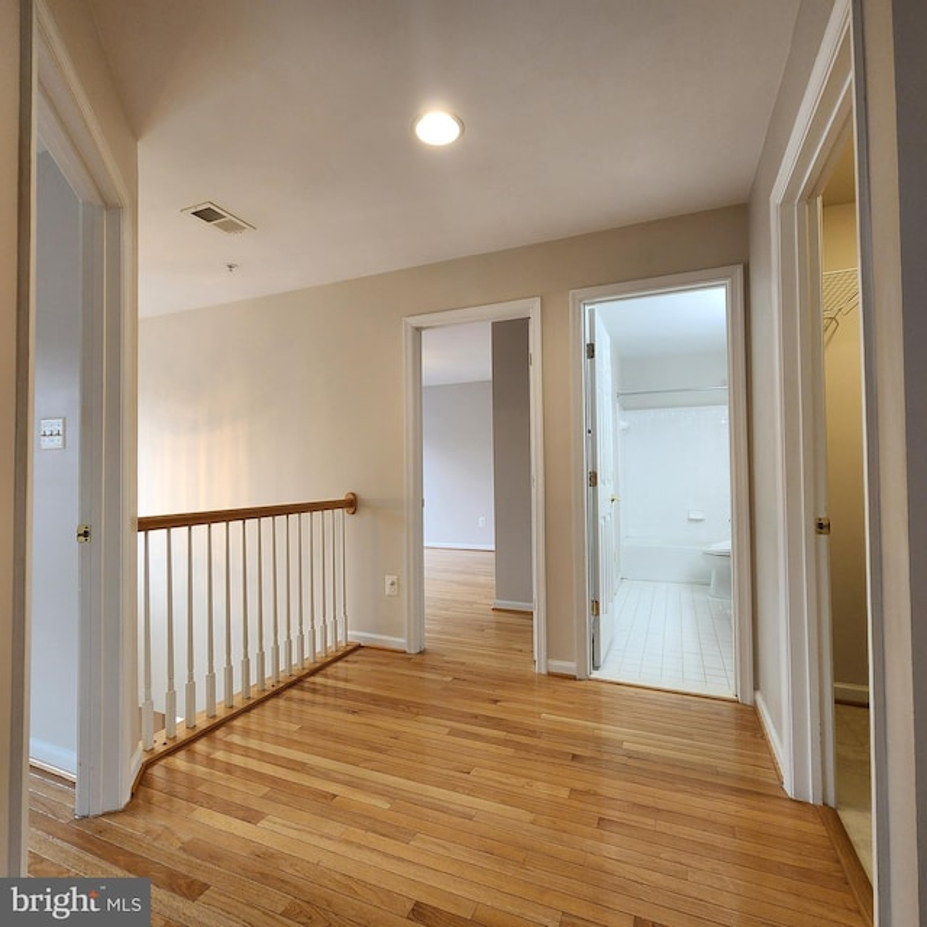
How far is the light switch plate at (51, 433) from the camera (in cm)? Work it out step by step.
Opposite edges: (51, 418), (51, 450)
Physical size ≈ 13.1 cm
Size in the image = 450 − 418 = 32 px
Focal length ≈ 490 px
Depth = focal length × physical size ÷ size in the image = 490 × 13.1 ÷ 32 = 200.6 cm
